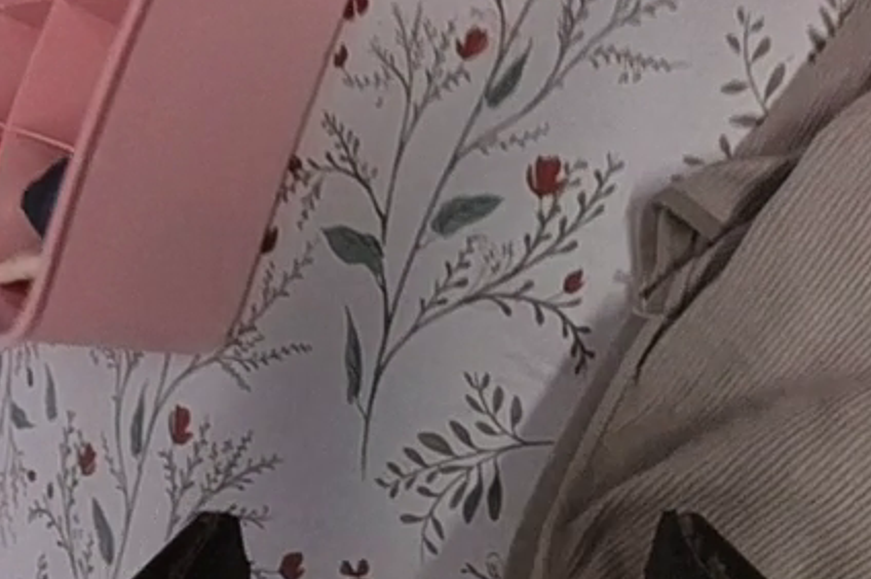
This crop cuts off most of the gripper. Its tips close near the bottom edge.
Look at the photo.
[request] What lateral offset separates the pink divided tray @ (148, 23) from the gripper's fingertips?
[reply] left 8.3 cm
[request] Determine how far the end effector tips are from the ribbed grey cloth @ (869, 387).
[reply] ~8.9 cm
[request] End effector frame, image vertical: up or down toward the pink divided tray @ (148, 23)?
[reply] up
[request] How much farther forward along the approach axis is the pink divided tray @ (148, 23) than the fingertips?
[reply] ~11.8 cm
